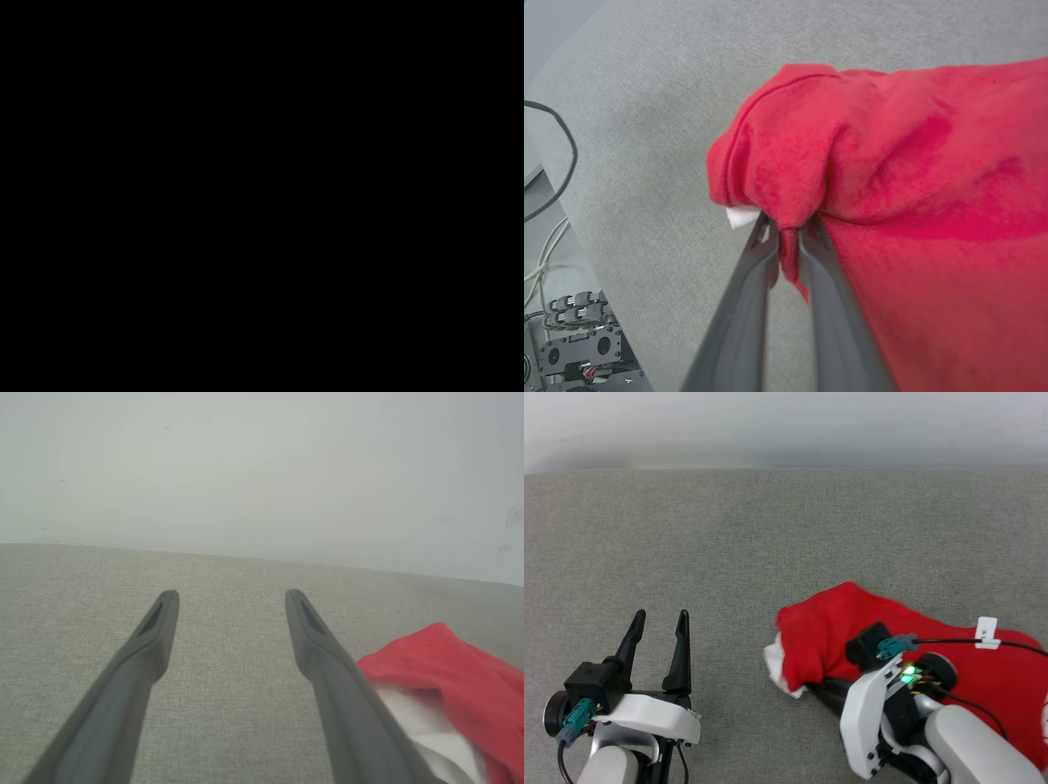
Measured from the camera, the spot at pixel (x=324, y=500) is 0.584 meters away.
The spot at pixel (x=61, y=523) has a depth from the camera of 0.535 meters.
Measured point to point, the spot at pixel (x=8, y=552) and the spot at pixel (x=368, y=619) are 0.493 meters apart.
